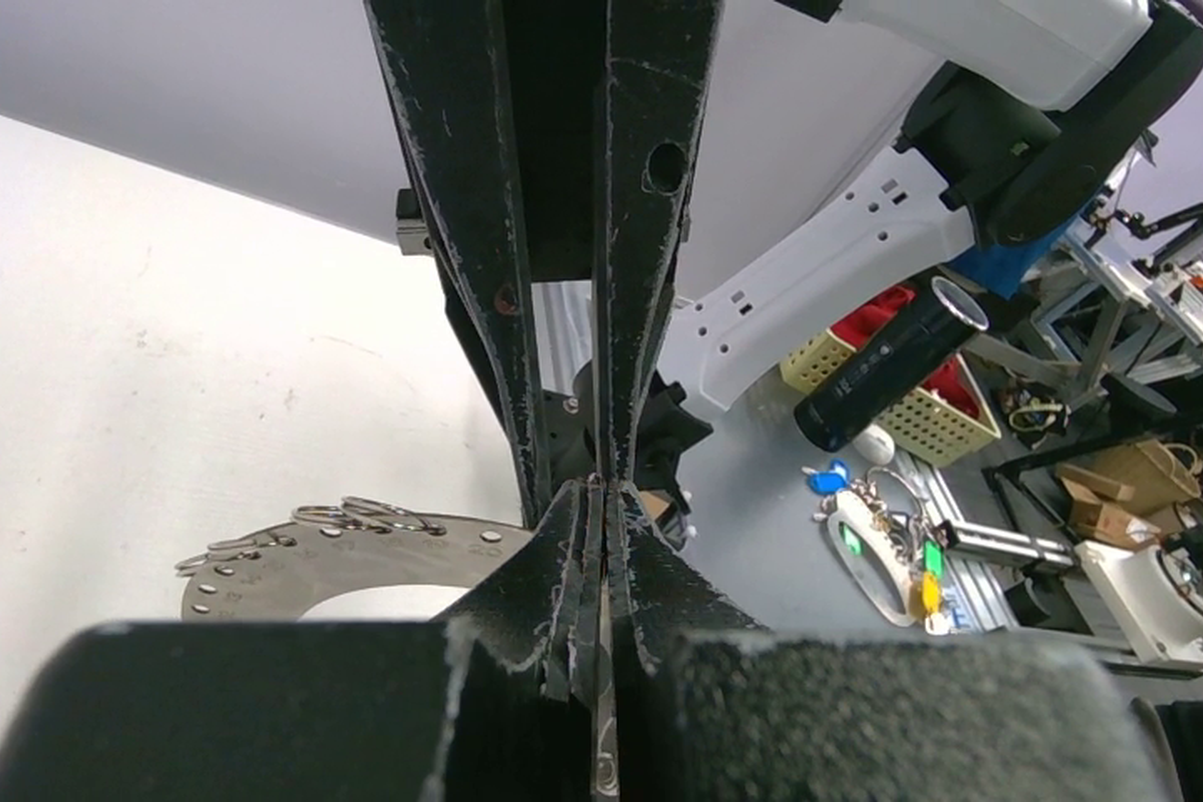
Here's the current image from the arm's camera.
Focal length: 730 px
Input: How much jaw opening does the black cylinder at column 939, row 321 require in centimetres? Roughly is fine.
Output: 6 centimeters.
Input: Hey, which is nearer the camera, the yellow basket at column 939, row 435 or the black cylinder at column 939, row 321?
Output: The black cylinder.
Input: What's your best estimate of how long the black cylinder at column 939, row 321 is in centimetres? Roughly is fine.
Output: 21 centimeters.
